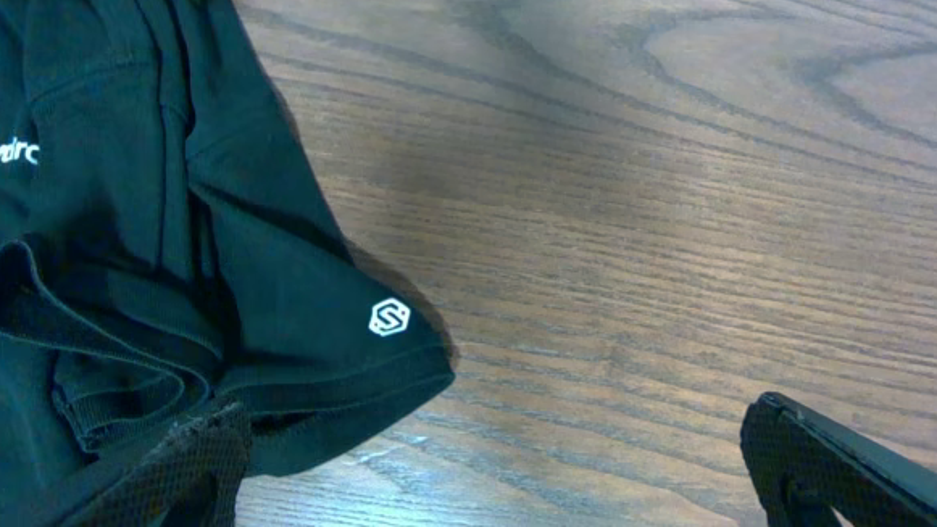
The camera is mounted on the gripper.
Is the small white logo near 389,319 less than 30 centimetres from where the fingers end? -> yep
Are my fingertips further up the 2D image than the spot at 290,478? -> yep
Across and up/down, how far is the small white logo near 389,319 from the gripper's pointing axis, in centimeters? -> 4.9 centimetres to the left, 6.6 centimetres down
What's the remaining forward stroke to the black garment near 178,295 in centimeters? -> 11.6 centimetres
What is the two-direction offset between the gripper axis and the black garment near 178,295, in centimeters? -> 13.5 centimetres to the left, 4.7 centimetres down
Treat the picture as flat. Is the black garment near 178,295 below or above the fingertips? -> above
